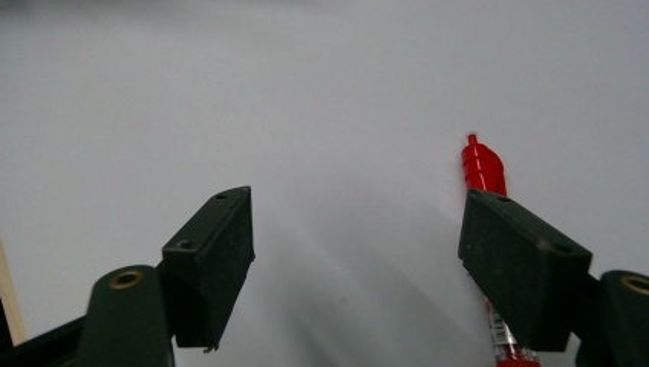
Depth-wise, of the spot at (x=544, y=259) and the red pen at (x=482, y=165), the nearer is the spot at (x=544, y=259).
The red pen at (x=482, y=165) lies at a distance from the spot at (x=544, y=259) of about 7.8 cm.
The z-distance from the camera to the spot at (x=257, y=43) is 22.8 cm.
Along the depth axis, the spot at (x=55, y=72) lies beyond the spot at (x=355, y=181) by 8.0 cm.
The spot at (x=268, y=55) lies at roughly 21.7 cm from the camera.
The camera is separated from the spot at (x=629, y=68) by 18.0 cm.
